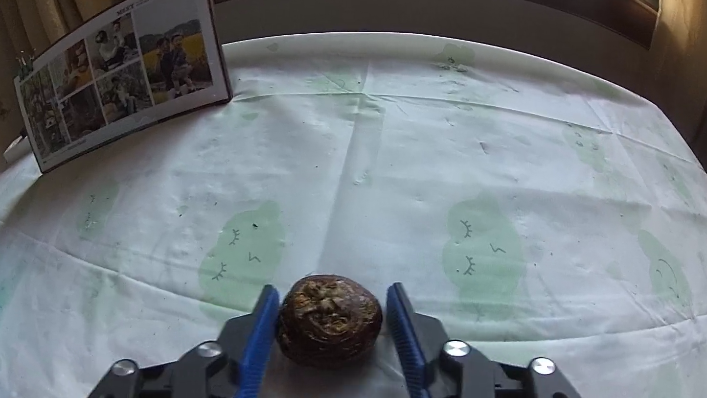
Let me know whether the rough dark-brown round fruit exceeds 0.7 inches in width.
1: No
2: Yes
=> 2
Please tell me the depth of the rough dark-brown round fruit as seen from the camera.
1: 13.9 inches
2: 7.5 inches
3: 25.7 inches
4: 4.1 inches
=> 4
